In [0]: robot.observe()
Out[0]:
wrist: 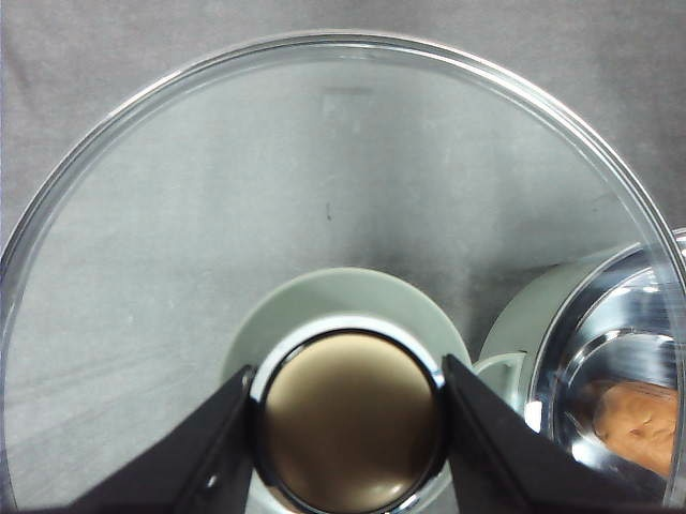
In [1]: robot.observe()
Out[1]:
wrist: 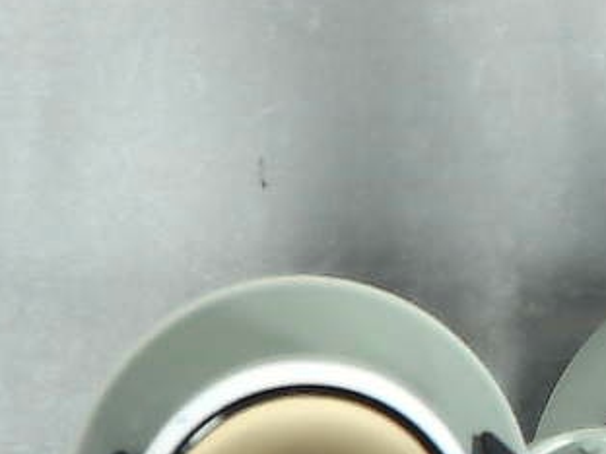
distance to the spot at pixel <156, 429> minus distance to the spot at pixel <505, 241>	-30 cm
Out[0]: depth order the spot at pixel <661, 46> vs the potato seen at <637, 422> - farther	the spot at pixel <661, 46>
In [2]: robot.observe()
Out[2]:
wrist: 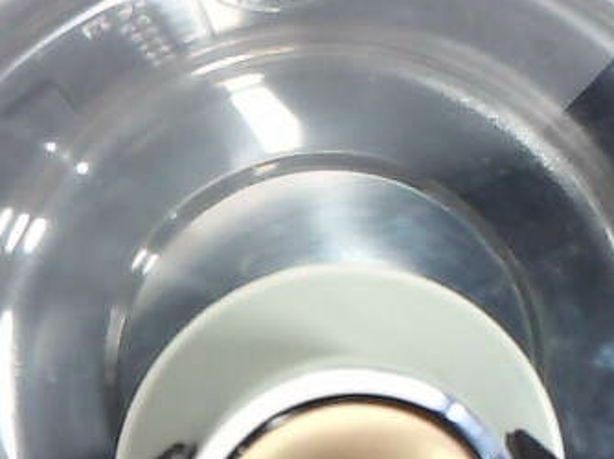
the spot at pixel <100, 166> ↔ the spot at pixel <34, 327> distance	5 cm
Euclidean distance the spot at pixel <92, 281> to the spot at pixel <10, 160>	6 cm
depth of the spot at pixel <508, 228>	26 cm
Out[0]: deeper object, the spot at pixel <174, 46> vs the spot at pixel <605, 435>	the spot at pixel <174, 46>
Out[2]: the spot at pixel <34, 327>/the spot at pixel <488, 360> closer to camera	the spot at pixel <488, 360>
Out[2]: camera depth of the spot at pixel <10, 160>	19 cm
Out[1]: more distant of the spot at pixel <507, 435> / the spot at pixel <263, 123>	the spot at pixel <263, 123>
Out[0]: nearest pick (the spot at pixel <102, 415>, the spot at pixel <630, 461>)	the spot at pixel <630, 461>
